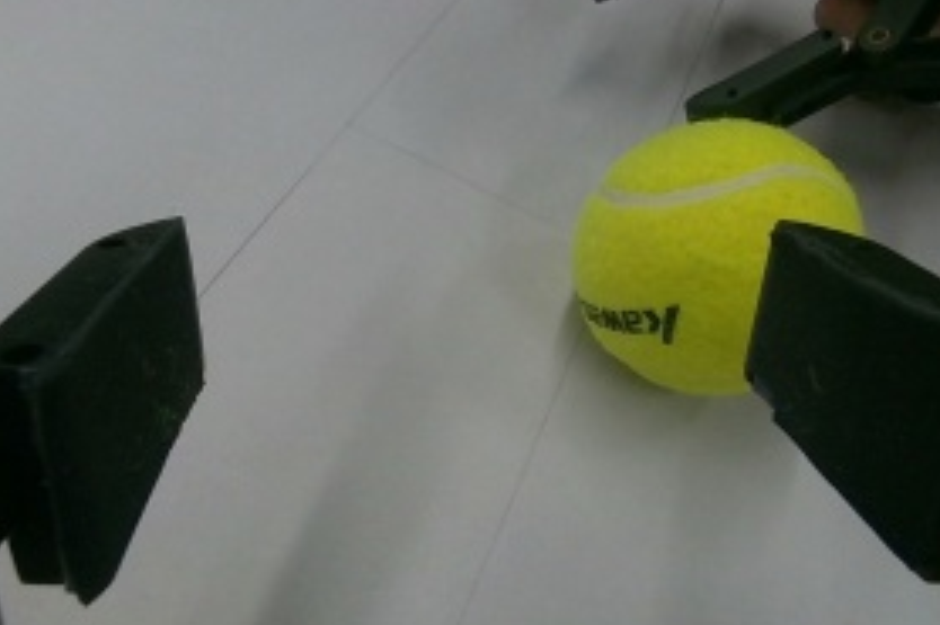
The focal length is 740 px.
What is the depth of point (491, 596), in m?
0.160
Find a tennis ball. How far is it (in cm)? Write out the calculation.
Position in the image: (691, 201)
Opposite edges: (619, 359), (784, 132)
Apparent span = sqrt((784 - 619)**2 + (359 - 132)**2) = 281 px
Physical span ~ 6.2 cm
Distance from the camera = focal length * physical span / apparent span = 740 * 6.2 / 281 = 16.3 cm
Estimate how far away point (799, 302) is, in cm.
9.5
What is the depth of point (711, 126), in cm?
16.7
